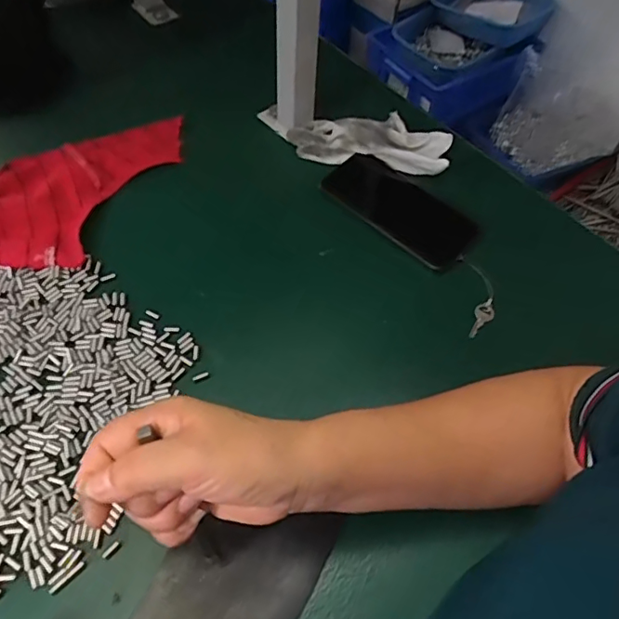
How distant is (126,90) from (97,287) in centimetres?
37.7

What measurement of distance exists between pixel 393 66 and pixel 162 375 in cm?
117.6

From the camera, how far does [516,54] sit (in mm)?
1520

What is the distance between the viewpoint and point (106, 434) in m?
0.295

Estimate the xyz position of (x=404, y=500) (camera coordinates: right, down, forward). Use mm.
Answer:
(60, 120, 339)

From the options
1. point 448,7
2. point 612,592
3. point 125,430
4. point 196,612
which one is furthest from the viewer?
point 448,7

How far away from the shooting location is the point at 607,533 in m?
0.246

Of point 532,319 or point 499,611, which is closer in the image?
point 499,611

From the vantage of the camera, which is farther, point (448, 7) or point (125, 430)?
point (448, 7)

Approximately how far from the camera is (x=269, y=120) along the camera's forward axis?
0.622 metres

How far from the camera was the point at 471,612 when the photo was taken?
288mm

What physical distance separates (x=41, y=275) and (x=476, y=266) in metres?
0.409

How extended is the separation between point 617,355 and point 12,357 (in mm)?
547

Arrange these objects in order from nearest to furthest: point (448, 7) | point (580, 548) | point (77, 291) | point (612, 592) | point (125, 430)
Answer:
point (612, 592) → point (580, 548) → point (125, 430) → point (77, 291) → point (448, 7)

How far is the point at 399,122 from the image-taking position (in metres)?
0.584

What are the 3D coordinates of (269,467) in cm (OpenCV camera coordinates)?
(-2.0, 8.2, 28.1)

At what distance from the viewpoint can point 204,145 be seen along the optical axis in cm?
59.7

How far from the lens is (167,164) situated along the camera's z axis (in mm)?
587

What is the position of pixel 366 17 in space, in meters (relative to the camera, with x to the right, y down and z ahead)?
(0.156, -0.796, 1.475)

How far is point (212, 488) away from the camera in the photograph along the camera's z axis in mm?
273

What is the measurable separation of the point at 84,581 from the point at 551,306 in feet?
1.479

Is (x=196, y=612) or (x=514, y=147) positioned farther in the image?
(x=514, y=147)

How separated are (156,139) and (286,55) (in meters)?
0.168
